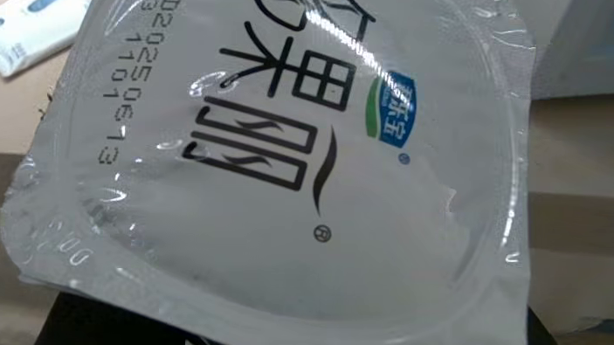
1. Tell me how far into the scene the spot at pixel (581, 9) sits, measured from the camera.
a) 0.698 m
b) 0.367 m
b)
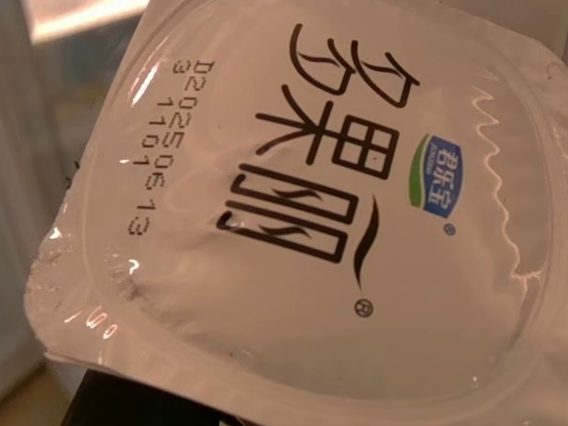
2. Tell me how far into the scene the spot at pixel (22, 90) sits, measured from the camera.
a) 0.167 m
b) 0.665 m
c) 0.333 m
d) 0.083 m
c)
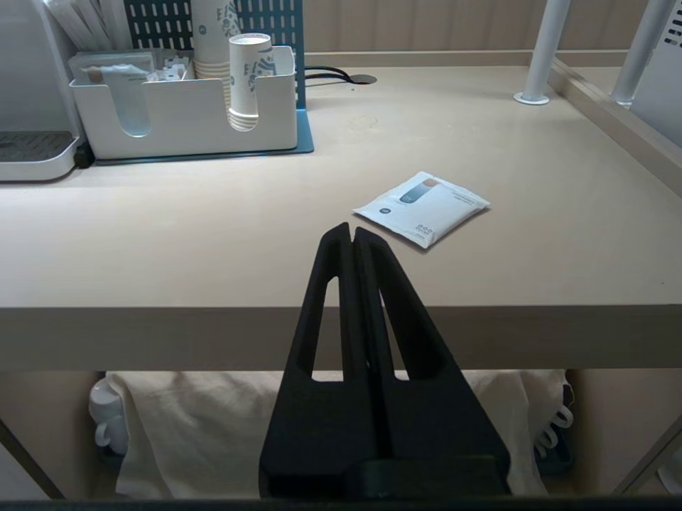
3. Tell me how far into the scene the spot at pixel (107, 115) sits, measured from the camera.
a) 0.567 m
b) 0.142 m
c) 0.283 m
a)
